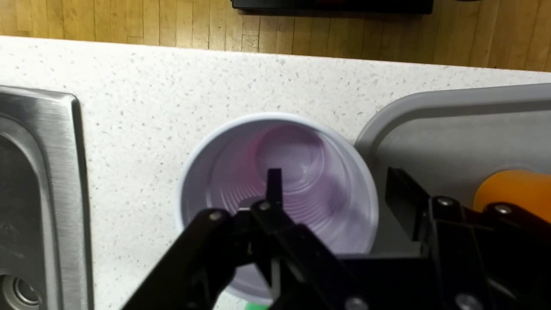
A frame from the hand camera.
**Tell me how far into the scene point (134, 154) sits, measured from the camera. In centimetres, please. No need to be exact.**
About 27 centimetres.

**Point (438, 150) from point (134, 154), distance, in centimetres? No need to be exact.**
Somewhere around 25 centimetres.

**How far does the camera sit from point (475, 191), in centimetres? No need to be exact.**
Point (475, 191) sits about 25 centimetres away.

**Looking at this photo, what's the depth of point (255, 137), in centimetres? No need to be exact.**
Somewhere near 24 centimetres.

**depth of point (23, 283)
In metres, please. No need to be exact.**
Around 0.30 metres.

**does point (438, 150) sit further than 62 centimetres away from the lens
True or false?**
false

